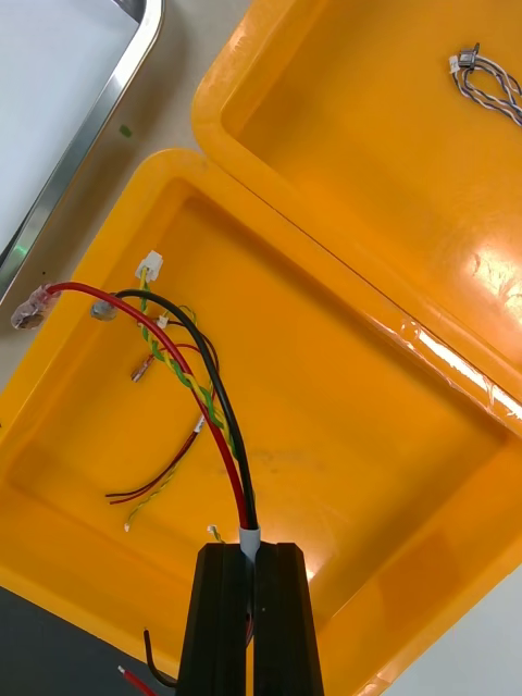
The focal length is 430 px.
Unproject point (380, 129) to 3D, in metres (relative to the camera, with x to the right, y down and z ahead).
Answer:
(0.082, -0.139, 0.273)

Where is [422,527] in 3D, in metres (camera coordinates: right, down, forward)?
(0.141, 0.149, 0.352)

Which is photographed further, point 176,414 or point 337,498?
point 337,498

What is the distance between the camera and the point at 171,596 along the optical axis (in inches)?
13.87

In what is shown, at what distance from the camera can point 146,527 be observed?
13.90 inches

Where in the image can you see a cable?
(220, 438)

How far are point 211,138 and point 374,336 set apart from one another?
174 millimetres

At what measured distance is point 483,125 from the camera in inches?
10.68

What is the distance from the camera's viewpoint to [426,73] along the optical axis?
10.38 inches

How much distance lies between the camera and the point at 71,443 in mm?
331

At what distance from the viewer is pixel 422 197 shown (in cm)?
28.4

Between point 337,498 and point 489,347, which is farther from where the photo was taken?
point 337,498

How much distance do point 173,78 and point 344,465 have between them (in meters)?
0.298

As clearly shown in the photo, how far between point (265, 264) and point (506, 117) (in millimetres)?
179

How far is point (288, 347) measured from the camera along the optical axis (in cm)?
31.2

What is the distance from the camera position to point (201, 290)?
0.300 meters

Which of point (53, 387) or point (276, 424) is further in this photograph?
point (276, 424)

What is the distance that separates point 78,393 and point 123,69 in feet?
0.704
